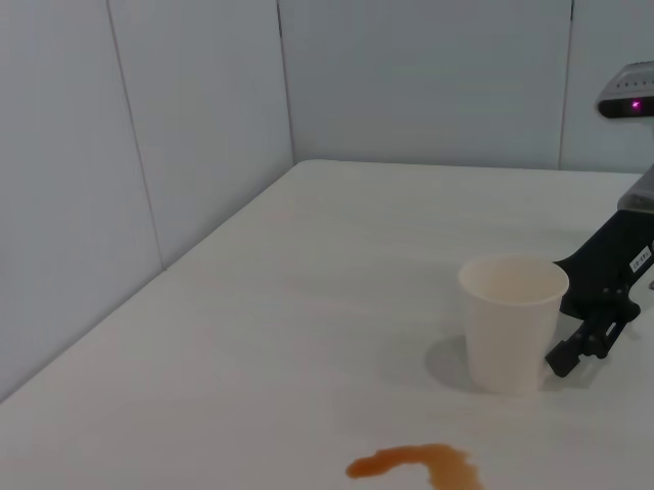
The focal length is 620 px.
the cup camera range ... 43.9 centimetres
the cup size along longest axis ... 9.7 centimetres
